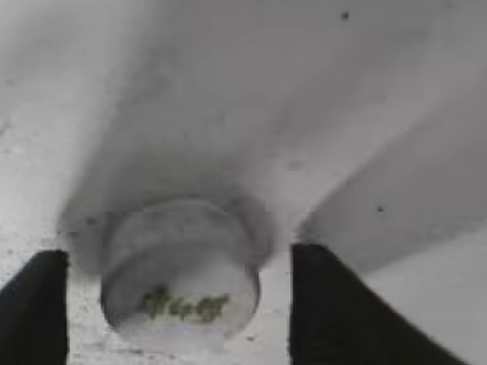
| gripper-frame up/down to the white-grey cap located at (180, 290) | 12mm up |
